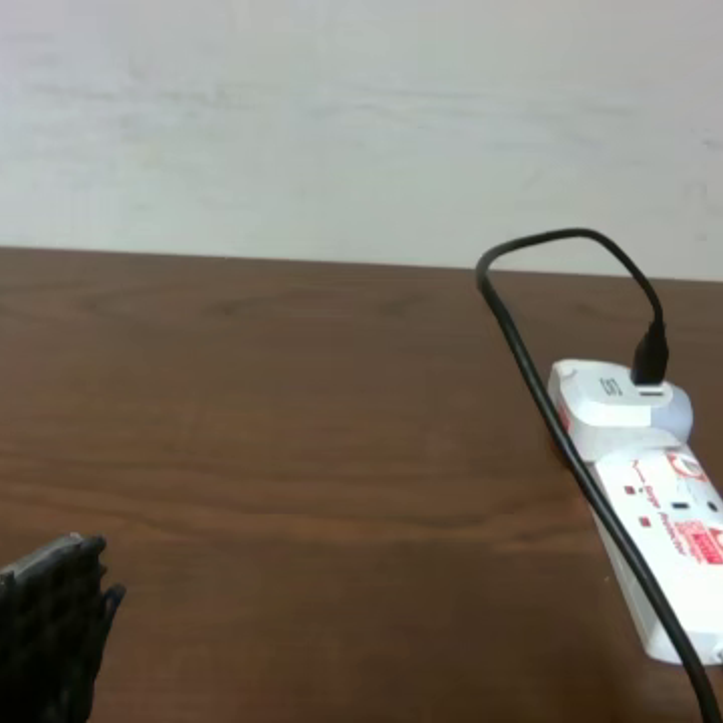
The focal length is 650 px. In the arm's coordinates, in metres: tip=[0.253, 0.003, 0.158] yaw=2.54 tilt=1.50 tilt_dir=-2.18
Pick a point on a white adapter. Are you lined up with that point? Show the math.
White adapter: at (625, 420)
Going straight down, the gripper lands: below the picture
Gap right in the picture ≈ 0.119 m
Gap up in the picture ≈ 0.224 m
Picture right, in the arm's axes = (cos(yaw), sin(yaw)) = (cos(2.54), sin(2.54)) = (-0.824, 0.566)
Picture up, in the arm's axes = (-sin(yaw), cos(yaw)) = (-0.566, -0.824)
Move = gap right · picture right + gap up · picture up = 0.119 · (-0.824, 0.566) + 0.224 · (-0.566, -0.824) = (-0.225, -0.117) m
Goal = tip + move = (0.253, 0.003) + (-0.225, -0.117) = (0.028, -0.114) m
Length of the move = √((-0.225)² + (-0.117)²) = 0.254 m
Lined up (within 0.02 m)? 0.254 ≥ 0.02, so no
